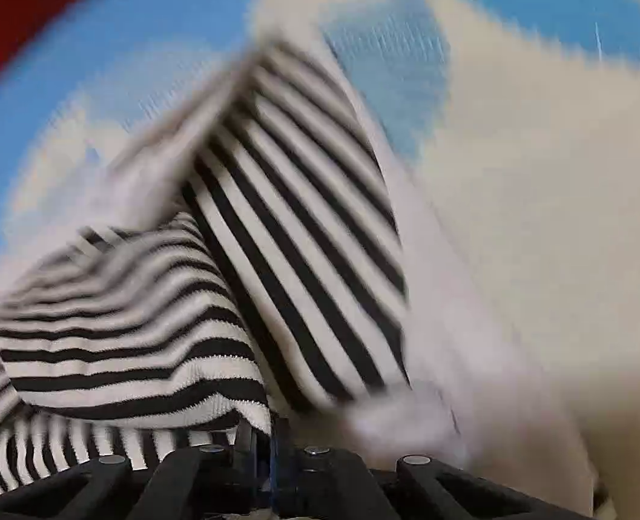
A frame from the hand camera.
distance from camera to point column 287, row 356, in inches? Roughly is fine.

8 inches

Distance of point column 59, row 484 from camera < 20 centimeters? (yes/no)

yes

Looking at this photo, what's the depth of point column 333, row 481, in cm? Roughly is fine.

8 centimeters

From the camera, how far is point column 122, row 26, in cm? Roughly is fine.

44 centimeters

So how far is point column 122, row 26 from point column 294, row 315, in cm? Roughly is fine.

44 centimeters

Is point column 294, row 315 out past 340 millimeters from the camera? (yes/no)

no

